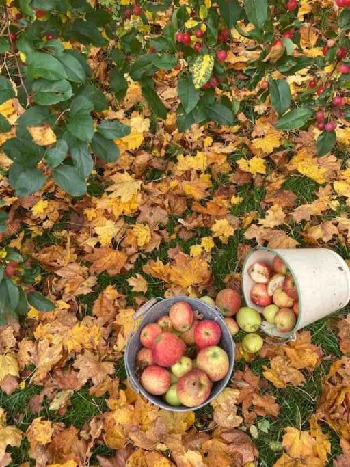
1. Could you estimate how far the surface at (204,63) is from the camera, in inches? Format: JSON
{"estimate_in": 47.8}
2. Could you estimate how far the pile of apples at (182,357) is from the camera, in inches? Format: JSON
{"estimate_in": 63.3}
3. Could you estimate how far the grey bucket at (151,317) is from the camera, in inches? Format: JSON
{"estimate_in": 65.9}
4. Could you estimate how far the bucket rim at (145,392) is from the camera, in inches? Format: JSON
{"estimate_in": 61.2}
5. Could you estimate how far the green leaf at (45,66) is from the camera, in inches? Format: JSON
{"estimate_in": 45.7}
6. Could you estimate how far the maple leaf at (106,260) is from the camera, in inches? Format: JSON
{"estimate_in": 73.3}
